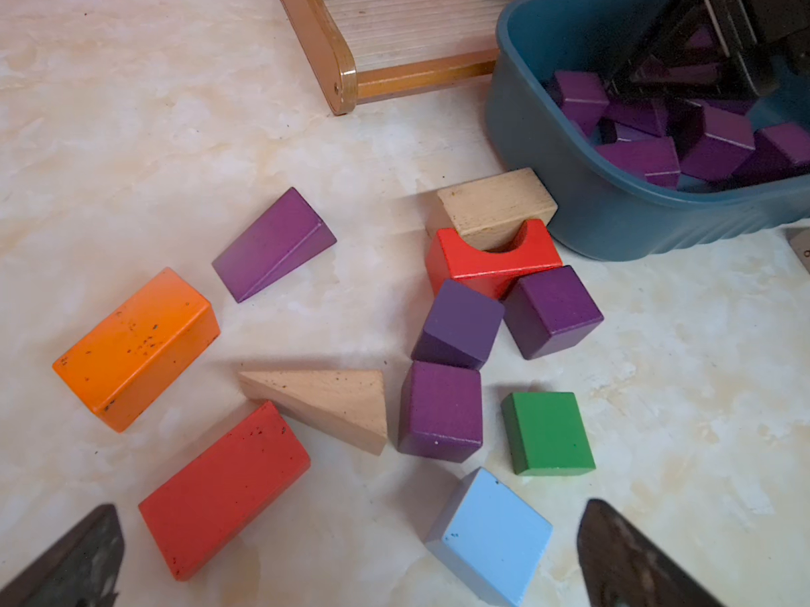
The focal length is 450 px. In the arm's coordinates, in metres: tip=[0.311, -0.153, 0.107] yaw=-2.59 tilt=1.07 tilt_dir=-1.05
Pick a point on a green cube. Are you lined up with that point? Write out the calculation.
Green cube: pixel (542, 417)
Spot straight below the gripper: (330, 555)
Offset right in the picture ≈ 0.090 m
Offset up in the picture ≈ 0.048 m
Picture right, in the arm's axes = (cos(yaw), sin(yaw)) = (cos(-2.59), sin(-2.59)) = (-0.852, -0.524)
Picture up, in the arm's axes = (-sin(yaw), cos(yaw)) = (0.524, -0.852)
Move = offset right * picture right + offset up * picture up = 0.090 * (-0.852, -0.524) + 0.048 * (0.524, -0.852) = (-0.052, -0.088) m
New position = tip + move = (0.311, -0.153) + (-0.052, -0.088) = (0.259, -0.241) m
Distance to move = sqrt((-0.052)^2 + (-0.088)^2) = 0.102 m
Lined up (within 0.02 m)? 0.102 >= 0.02, so no
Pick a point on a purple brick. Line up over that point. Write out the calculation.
Purple brick: pixel (287, 235)
Spot straight below the gripper: (330, 555)
Offset right in the picture ≈ -0.025 m
Offset up in the picture ≈ 0.131 m
Picture right, in the arm's axes = (cos(yaw), sin(yaw)) = (cos(-2.59), sin(-2.59)) = (-0.852, -0.524)
Picture up, in the arm's axes = (-sin(yaw), cos(yaw)) = (0.524, -0.852)
Move = offset right * picture right + offset up * picture up = -0.025 * (-0.852, -0.524) + 0.131 * (0.524, -0.852) = (0.090, -0.099) m
New position = tip + move = (0.311, -0.153) + (0.090, -0.099) = (0.401, -0.252) m
Distance to move = sqrt(0.090^2 + (-0.099)^2) = 0.134 m
Lined up already (within 0.02 m)? 0.134 >= 0.02, so no
